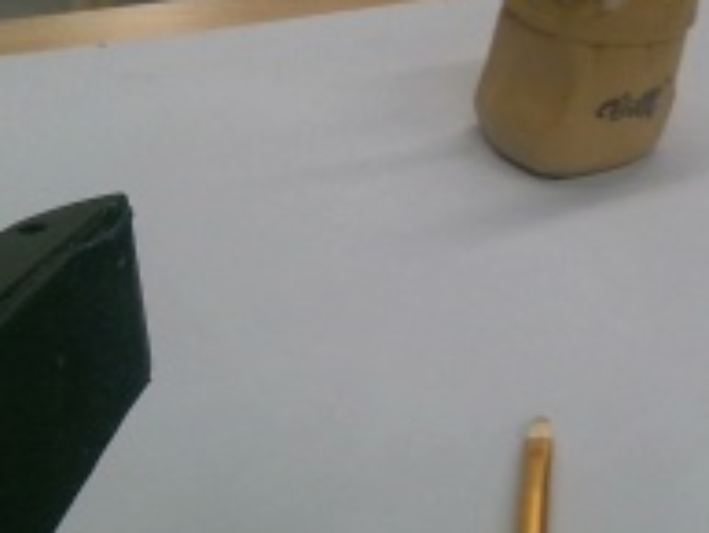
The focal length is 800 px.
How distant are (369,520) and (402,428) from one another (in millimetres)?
30

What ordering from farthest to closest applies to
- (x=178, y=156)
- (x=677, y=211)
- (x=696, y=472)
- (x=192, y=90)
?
(x=192, y=90) → (x=178, y=156) → (x=677, y=211) → (x=696, y=472)

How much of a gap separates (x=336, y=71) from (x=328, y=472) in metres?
0.237

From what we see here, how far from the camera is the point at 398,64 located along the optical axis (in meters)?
0.404

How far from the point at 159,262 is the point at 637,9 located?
192 mm

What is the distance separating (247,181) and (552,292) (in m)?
0.127

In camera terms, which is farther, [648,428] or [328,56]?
[328,56]

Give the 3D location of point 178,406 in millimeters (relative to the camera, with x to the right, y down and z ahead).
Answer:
(-47, 38, 228)

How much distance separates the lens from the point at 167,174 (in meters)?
0.320

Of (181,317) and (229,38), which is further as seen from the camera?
(229,38)

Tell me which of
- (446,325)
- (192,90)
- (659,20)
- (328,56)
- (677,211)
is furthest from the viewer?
(328,56)

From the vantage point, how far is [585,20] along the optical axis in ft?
0.913

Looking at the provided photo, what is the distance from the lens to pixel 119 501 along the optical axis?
20.5 centimetres

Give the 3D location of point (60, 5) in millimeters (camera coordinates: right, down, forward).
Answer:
(-800, -720, 2260)

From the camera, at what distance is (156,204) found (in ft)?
1.001

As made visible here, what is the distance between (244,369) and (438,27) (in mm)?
274

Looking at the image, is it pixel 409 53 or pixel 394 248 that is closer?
pixel 394 248

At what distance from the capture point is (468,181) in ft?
1.047

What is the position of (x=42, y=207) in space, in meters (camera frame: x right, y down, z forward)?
(-0.111, -0.022, 0.303)

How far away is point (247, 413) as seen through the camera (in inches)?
8.91

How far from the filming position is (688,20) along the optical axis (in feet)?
0.963

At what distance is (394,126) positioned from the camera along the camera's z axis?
1.155 feet

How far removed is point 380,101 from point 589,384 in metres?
0.189
